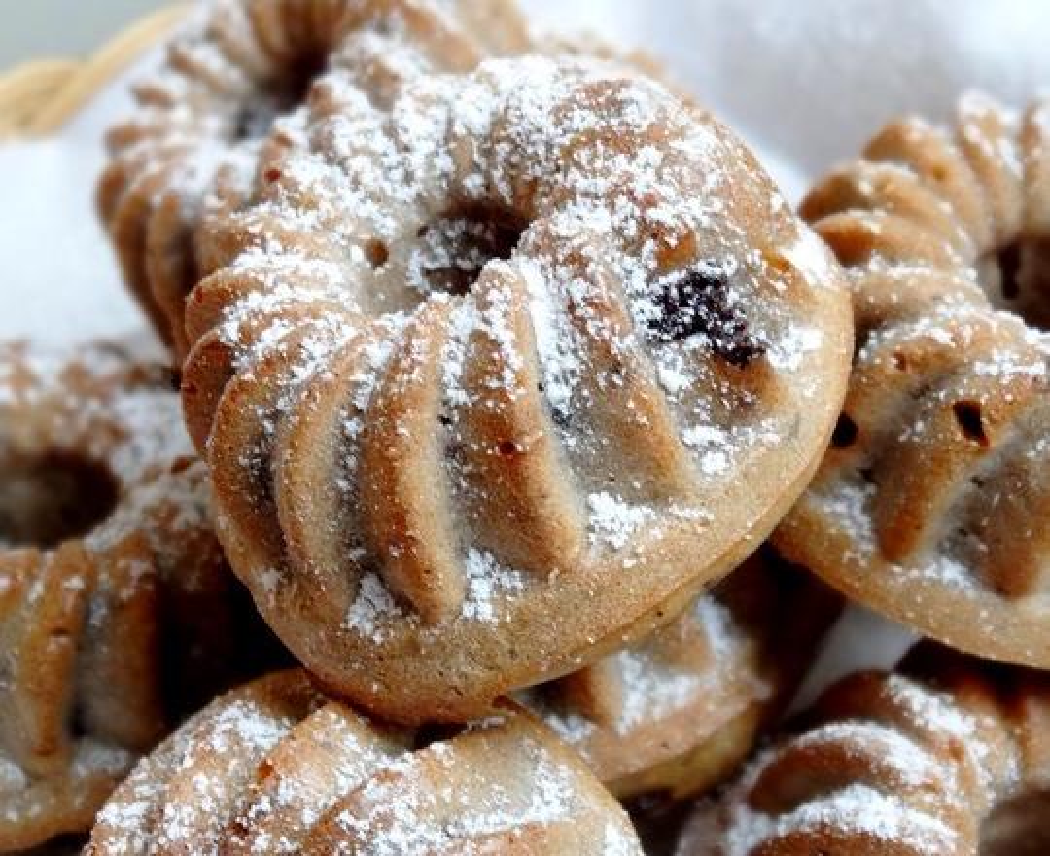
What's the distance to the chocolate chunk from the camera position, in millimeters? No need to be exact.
231 mm
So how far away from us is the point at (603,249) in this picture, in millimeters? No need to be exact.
231 mm
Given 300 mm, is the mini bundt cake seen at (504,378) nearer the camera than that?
Yes
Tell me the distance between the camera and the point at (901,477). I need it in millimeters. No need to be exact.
247 mm
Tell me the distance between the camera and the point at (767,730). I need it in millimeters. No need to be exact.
273 mm
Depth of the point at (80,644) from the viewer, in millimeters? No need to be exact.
264 mm
